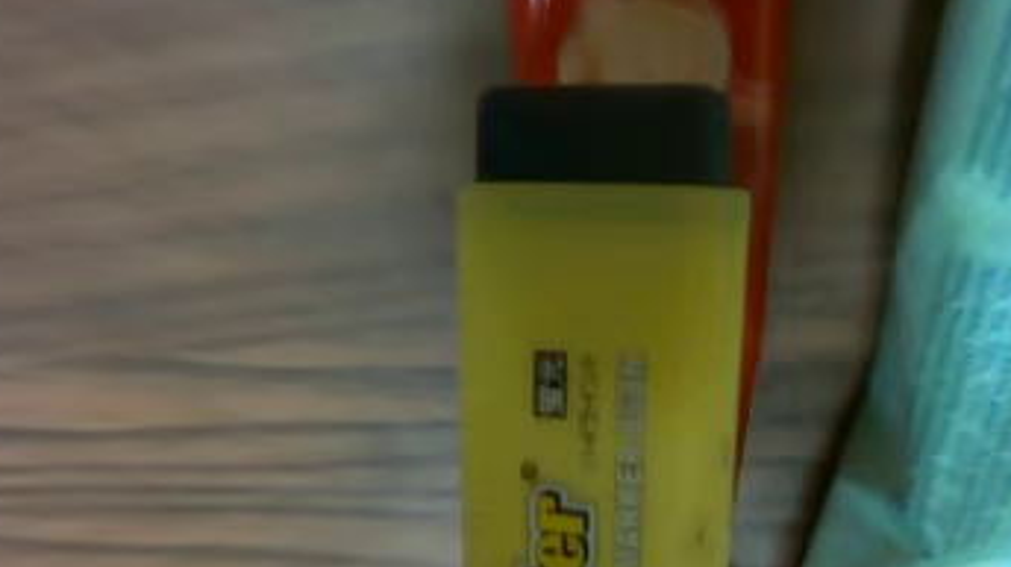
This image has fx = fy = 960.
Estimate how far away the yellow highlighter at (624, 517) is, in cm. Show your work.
Real size ~ 2.2 cm
Endpoints: (465, 517), (730, 517)
Size in the image = 730 - 465 = 265 px
Distance from the camera = focal length * real size / size in the image = 960 * 2.2 / 265 = 8.0 cm
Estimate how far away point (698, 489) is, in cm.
7.7
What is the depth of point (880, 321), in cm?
12.8
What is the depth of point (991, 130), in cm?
9.4
